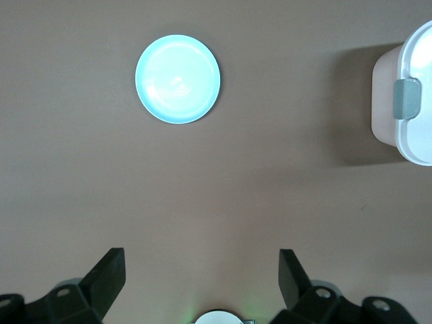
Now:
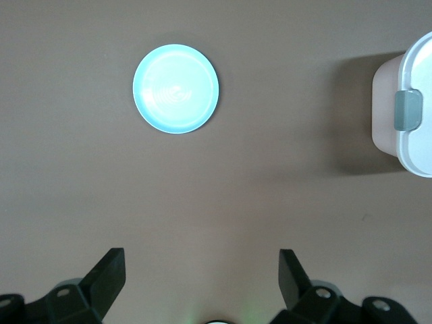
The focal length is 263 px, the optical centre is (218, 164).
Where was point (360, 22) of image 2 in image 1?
[360, 13]
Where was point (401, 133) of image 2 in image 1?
[400, 121]
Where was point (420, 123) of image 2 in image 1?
[419, 112]
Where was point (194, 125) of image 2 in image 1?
[195, 115]
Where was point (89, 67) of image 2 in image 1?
[92, 58]
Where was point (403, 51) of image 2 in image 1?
[403, 41]
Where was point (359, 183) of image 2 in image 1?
[358, 173]
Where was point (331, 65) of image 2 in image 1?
[332, 55]
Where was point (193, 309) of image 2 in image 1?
[194, 298]
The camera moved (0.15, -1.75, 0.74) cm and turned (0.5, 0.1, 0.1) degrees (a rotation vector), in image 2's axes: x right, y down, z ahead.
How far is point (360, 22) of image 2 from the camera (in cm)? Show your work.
Same point in image 1: (360, 13)
Lens distortion: small
Corrected for the turn = (360, 13) rotated by (-0.5, -0.1, -0.1) degrees = (358, 16)
Parallax in y = 16 − 22 = -6 px, too small to triangulate
Depth by eye ≈ 53.5 cm
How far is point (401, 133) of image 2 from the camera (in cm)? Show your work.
Same point in image 1: (400, 121)
Lens distortion: small
Corrected for the turn = (400, 121) rotated by (-0.5, -0.1, -0.1) degrees = (399, 123)
Parallax in y = 123 − 133 = -10 px
Pixels from centre = 123 − 164 = -41 px
Depth = (focal length × move down − pixels from centre × move ahead) / parallax = (263 × (-1.75) − (-41) × 0.74) / (-10) = (-460.25 − (-30.34)) / (-10) = -429.91 / (-10) = 43.0 cm
